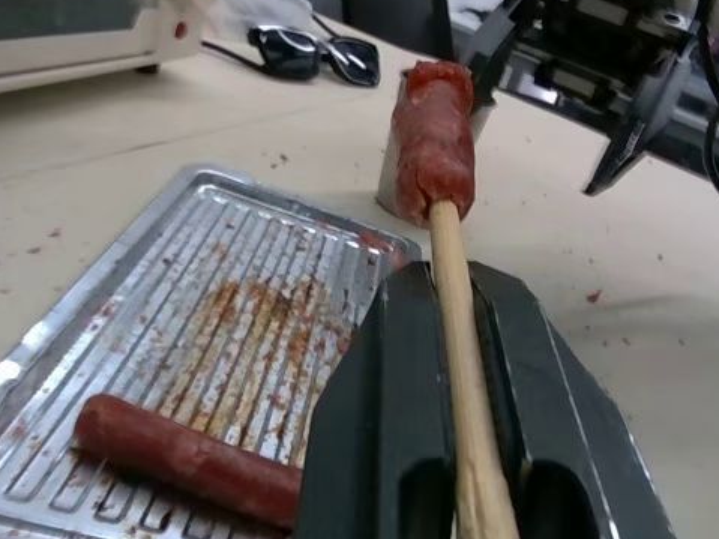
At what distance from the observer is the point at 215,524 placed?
18.2cm

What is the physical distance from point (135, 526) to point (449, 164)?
0.454 ft

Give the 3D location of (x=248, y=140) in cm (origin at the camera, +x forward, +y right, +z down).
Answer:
(43.8, -8.1, -9.5)

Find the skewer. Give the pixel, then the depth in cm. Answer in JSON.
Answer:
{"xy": [466, 392], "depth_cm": 6.7}

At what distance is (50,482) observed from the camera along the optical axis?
0.18 m

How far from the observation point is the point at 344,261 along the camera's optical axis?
32.1cm

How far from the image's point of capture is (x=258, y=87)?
21.63 inches

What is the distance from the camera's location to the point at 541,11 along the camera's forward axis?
24.8 centimetres

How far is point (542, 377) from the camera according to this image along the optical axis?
0.219ft

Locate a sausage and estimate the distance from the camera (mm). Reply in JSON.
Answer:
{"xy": [433, 140], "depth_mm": 125}

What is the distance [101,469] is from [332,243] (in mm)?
175

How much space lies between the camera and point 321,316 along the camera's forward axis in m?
0.28

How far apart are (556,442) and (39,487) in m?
0.17

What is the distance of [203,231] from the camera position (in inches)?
12.05

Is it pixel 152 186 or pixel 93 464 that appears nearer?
pixel 93 464

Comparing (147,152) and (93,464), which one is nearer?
(93,464)

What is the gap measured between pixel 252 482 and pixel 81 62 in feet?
1.06

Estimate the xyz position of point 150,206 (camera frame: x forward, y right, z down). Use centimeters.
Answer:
(30.1, -10.3, -3.2)

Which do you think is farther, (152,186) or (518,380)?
(152,186)
